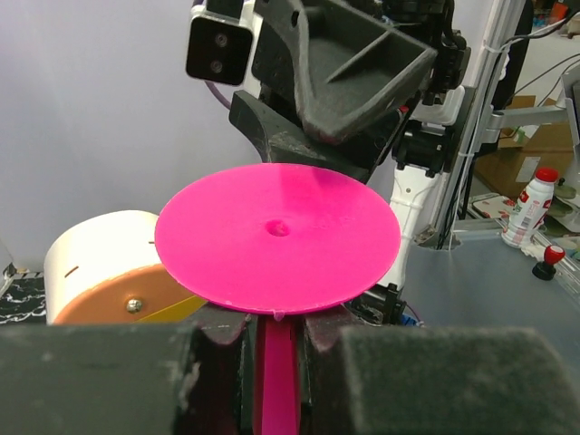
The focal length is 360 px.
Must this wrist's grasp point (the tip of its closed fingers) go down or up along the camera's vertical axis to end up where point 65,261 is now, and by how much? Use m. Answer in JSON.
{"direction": "down", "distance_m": 0.039}

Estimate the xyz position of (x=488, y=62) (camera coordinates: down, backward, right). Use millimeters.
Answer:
(-289, -641, 376)

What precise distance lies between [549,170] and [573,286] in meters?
0.258

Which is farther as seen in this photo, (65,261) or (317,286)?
(65,261)

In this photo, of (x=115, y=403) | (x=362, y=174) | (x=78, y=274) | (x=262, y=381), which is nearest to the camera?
(x=115, y=403)

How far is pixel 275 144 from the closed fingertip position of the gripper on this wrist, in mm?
65

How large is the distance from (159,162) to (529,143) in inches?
105.81

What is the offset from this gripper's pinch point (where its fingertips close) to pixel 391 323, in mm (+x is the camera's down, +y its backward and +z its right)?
(149, -427, 179)

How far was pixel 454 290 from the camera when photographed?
2.493 feet

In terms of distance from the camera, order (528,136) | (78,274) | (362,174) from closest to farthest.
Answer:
(362,174) → (78,274) → (528,136)

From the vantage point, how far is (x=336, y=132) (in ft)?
0.393

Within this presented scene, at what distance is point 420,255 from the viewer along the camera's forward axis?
2.806 ft

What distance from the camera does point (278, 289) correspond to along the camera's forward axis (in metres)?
0.089

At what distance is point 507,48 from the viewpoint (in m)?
0.630

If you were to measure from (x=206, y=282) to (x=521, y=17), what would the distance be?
2.663ft

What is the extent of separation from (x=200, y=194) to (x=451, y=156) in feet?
1.634

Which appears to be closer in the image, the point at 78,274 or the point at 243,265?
the point at 243,265

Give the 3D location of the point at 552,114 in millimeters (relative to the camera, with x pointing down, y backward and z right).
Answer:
(-223, -742, 570)

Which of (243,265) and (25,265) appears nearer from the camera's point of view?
(243,265)

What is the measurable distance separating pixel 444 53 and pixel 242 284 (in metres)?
0.271

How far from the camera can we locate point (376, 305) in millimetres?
567

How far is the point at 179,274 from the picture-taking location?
0.290 ft

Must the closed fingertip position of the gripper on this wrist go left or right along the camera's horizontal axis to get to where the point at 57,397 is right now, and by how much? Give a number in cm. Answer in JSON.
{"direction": "left", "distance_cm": 1.7}

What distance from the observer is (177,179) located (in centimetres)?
74.1

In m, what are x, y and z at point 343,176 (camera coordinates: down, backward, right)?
(-0.016, -0.130, 0.022)

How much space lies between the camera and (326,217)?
0.112m

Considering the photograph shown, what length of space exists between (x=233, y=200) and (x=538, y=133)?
3.017 meters
